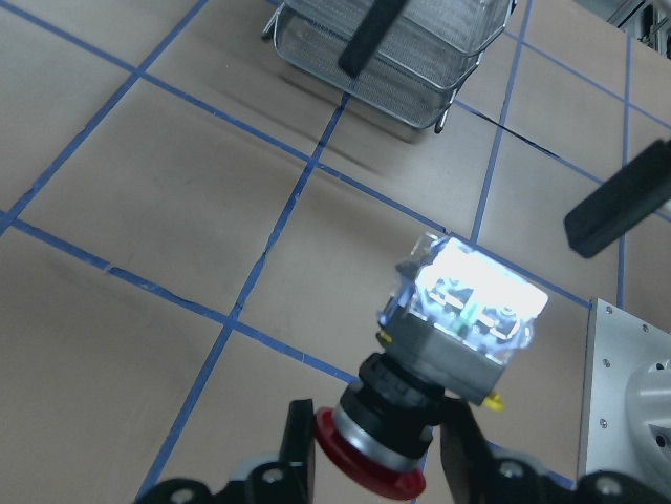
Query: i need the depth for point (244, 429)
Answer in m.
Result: 0.464
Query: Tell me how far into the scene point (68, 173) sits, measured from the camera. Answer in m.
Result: 0.516
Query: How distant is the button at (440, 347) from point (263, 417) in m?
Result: 0.382
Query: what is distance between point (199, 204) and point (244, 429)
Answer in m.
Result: 0.249
